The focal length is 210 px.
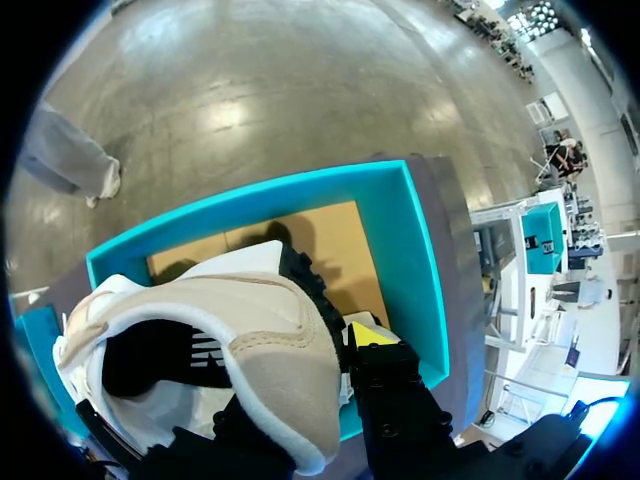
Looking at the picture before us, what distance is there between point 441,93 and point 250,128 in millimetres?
2062

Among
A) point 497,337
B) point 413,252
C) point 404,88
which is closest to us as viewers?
point 413,252

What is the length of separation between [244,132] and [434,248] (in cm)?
117.2

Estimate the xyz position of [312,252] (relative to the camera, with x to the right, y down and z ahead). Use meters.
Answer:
(-0.032, 0.010, 0.313)

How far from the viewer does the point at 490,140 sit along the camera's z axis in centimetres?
189.4

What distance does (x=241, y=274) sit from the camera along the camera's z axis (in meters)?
0.098

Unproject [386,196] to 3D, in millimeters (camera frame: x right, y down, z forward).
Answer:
(67, -63, 259)

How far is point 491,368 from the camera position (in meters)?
1.700

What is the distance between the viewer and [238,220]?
0.237 metres

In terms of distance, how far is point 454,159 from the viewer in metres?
1.576

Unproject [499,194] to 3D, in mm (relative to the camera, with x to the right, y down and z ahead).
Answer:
(1907, -594, 1825)

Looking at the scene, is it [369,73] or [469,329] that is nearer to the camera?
[469,329]

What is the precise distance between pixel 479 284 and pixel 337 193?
46.2cm

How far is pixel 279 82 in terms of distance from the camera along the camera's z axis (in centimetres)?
110.4

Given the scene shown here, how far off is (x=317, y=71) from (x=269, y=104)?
0.535 m

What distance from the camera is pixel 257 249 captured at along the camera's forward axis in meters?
0.117

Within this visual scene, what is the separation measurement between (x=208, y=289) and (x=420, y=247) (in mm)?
215

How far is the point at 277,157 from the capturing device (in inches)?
42.71

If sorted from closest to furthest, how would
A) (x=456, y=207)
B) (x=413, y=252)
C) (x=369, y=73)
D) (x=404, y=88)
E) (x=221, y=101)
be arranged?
1. (x=413, y=252)
2. (x=456, y=207)
3. (x=221, y=101)
4. (x=369, y=73)
5. (x=404, y=88)

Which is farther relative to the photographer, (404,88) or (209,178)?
(404,88)

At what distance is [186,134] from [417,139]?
1654 mm

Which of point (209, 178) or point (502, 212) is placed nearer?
point (502, 212)

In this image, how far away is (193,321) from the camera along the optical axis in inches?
2.47
